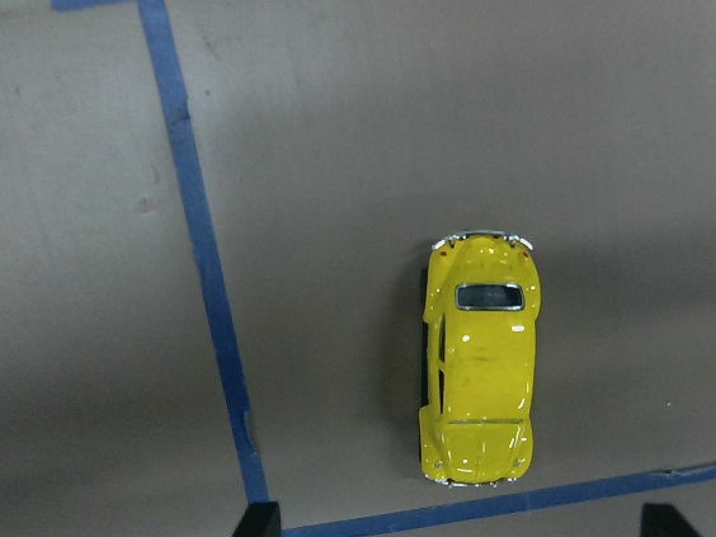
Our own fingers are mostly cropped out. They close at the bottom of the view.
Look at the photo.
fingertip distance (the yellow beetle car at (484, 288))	7.7 cm
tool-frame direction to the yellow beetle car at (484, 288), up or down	up
